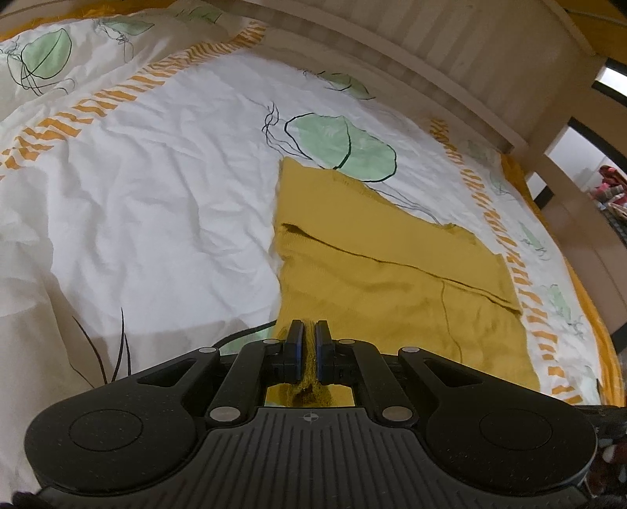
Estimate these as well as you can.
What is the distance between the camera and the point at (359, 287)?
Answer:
27.5 centimeters
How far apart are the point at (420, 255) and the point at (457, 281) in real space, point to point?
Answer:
6.4 centimeters
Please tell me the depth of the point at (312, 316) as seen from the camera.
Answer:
23.0 centimeters
